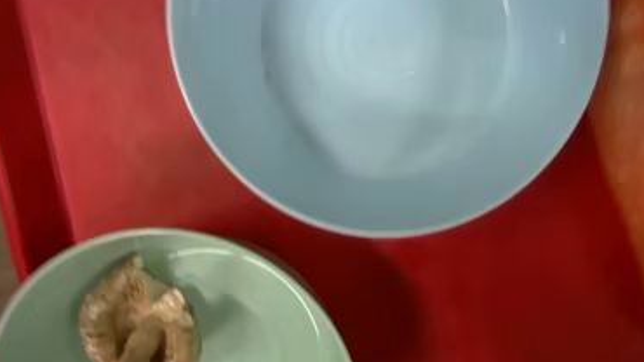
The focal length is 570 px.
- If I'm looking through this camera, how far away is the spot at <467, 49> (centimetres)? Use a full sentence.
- The camera is separated from the spot at <467, 49> by 19.6 centimetres.
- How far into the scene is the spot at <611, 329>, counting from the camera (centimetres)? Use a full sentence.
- The camera is separated from the spot at <611, 329> by 20.4 centimetres.
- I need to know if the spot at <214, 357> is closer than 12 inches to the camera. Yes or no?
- yes
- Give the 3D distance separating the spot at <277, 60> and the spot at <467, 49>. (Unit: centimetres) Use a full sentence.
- The 3D distance between the spot at <277, 60> and the spot at <467, 49> comes to 6.6 centimetres.
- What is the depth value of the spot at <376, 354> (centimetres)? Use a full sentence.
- Along the camera's viewing axis, the spot at <376, 354> is 21.5 centimetres out.
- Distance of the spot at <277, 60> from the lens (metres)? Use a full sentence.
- Seen from the camera, the spot at <277, 60> lies at a depth of 0.201 metres.
